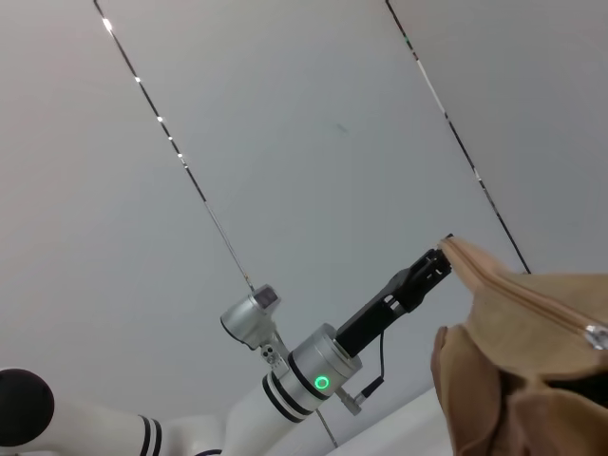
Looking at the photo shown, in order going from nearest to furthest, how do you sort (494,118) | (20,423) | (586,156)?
(20,423) < (586,156) < (494,118)

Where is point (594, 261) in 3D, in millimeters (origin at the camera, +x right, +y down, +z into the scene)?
(397, 45, 813)

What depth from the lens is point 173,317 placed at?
843mm

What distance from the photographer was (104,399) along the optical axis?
2.698 ft

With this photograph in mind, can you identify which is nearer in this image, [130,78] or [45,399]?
[45,399]

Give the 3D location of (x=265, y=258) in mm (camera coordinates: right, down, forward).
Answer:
(-68, 44, 870)

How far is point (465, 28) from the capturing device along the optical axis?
2.707ft

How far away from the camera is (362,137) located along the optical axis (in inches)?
35.57

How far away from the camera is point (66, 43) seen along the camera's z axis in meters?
0.826

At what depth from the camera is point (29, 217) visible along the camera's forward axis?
811mm

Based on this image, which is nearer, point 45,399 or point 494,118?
point 45,399

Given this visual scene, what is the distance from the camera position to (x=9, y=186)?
807mm

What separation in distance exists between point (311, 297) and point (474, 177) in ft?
1.085

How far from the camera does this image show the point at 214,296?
2.804 ft

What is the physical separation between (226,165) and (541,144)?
1.474ft

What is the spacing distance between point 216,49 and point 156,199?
0.789ft

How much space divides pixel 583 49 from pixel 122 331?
704 millimetres

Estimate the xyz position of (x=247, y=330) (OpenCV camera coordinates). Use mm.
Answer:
(-50, 80, 458)

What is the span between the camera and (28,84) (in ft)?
2.672

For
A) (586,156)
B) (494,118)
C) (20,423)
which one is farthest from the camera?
(494,118)

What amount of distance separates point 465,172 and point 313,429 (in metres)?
0.470

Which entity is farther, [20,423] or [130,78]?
[130,78]

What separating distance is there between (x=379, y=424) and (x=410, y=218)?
0.319 metres
